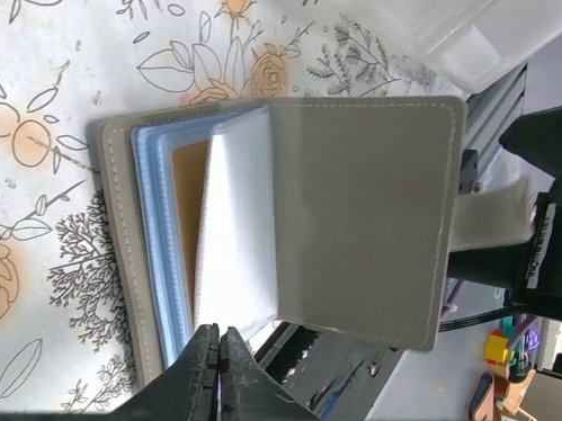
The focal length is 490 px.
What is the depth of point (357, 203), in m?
0.19
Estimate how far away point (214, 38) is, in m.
0.18
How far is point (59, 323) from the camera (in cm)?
15.3
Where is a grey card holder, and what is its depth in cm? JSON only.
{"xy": [366, 152], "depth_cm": 17.6}
